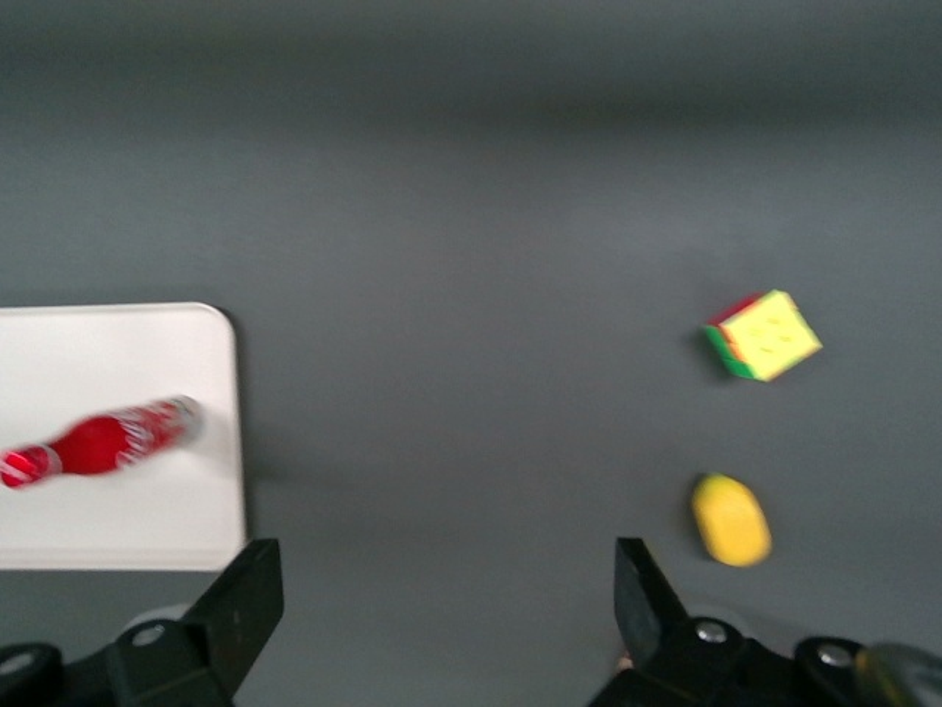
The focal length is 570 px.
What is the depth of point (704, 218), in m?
0.511
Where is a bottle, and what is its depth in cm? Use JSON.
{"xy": [103, 442], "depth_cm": 42.1}
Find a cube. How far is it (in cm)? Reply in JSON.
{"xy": [760, 338], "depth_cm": 47.6}
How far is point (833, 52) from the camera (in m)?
0.498
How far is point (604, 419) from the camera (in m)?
0.525
